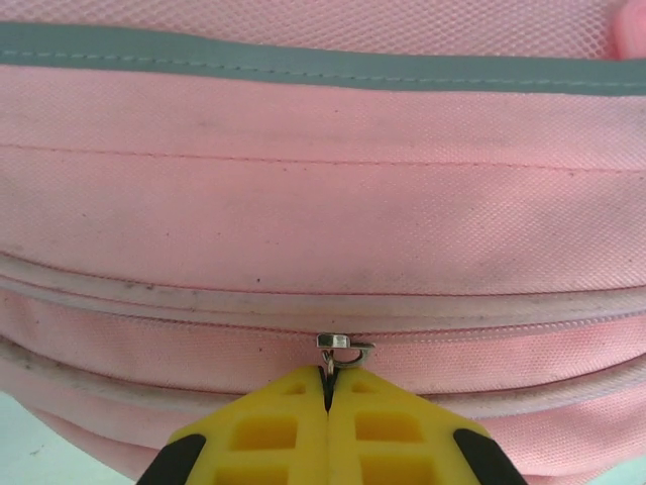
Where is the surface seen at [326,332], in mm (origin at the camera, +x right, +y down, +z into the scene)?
(1, 21, 90)

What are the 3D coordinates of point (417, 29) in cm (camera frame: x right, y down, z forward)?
(1.7, -3.8, 7.1)

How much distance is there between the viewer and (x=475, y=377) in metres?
0.095

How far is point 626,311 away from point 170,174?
0.333 feet

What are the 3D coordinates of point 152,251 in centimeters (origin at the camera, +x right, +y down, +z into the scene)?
(-3.6, 0.2, 8.4)

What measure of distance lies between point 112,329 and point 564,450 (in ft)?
0.398

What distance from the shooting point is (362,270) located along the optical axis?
8.4 cm

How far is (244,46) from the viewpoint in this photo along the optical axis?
2.79 inches

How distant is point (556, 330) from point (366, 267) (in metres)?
0.047

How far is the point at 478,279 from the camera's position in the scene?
0.084 meters

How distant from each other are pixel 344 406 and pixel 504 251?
45 millimetres

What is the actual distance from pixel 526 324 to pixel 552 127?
0.042m

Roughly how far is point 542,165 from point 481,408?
0.060m

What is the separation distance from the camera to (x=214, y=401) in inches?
3.93

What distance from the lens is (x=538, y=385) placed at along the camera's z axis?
9.8 centimetres

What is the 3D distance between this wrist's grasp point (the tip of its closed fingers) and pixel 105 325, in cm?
5.5

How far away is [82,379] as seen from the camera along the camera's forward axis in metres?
0.102

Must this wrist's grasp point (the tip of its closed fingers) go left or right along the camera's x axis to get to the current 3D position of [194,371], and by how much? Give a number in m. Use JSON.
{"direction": "left", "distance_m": 0.033}

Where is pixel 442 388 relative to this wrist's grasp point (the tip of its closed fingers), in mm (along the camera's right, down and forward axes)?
(27, 1, 3)

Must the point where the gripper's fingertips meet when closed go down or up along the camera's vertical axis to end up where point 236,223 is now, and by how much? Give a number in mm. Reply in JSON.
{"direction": "up", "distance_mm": 39}

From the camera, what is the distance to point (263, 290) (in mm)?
86

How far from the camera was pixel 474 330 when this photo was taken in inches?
3.55
